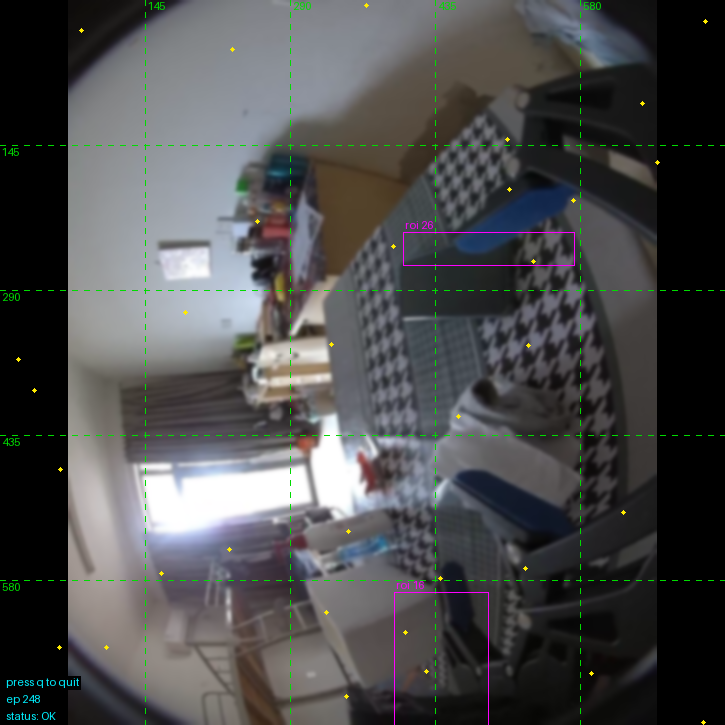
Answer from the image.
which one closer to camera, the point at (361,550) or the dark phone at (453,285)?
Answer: The dark phone at (453,285)
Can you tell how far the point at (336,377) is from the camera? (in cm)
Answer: 58.7 cm
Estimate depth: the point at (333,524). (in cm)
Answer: 38.7 cm
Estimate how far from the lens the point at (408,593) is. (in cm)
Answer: 30.5 cm
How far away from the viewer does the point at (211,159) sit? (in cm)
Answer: 67.4 cm
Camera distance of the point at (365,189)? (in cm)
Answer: 89.7 cm
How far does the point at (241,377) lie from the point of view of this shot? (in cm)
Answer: 346.6 cm
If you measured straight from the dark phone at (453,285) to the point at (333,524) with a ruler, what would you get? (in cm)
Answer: 38.7 cm
